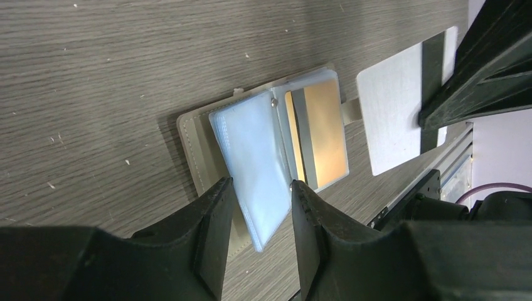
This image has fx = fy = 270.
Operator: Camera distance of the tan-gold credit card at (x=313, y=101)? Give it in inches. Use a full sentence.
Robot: The tan-gold credit card at (x=313, y=101) has a depth from the camera of 8.3 in.
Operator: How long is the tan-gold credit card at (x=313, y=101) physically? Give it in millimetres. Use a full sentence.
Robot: Measured end to end, the tan-gold credit card at (x=313, y=101) is approximately 86 mm.
